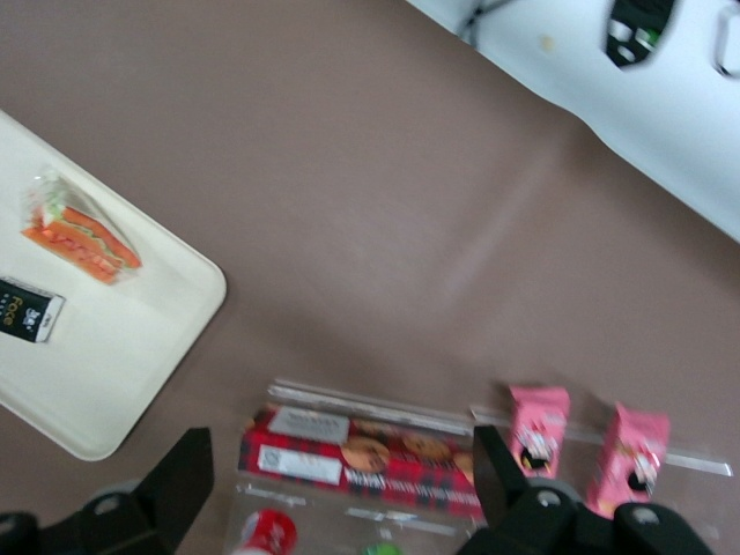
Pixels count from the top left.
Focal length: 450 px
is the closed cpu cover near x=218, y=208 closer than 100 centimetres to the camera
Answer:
no closed cpu cover visible
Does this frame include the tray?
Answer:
yes
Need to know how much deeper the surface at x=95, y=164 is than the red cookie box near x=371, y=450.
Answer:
10.6 centimetres
